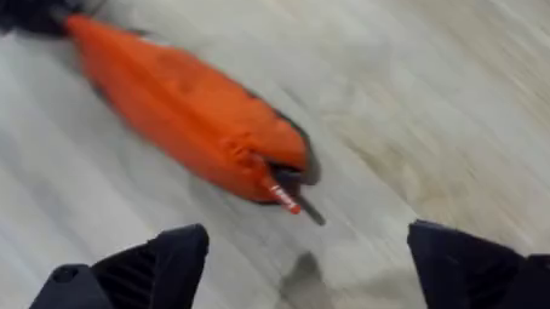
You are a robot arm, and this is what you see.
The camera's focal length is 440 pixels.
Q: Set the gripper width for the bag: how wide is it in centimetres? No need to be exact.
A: 8 cm.
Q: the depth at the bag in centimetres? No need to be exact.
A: 33 cm.
